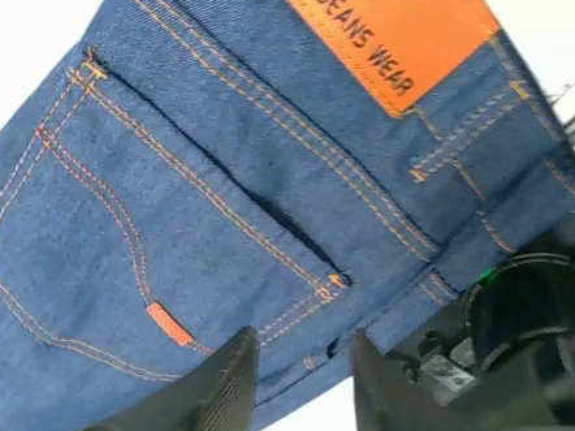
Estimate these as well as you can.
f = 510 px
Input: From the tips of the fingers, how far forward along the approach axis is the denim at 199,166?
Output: 11.2 centimeters
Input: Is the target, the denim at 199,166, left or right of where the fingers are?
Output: left
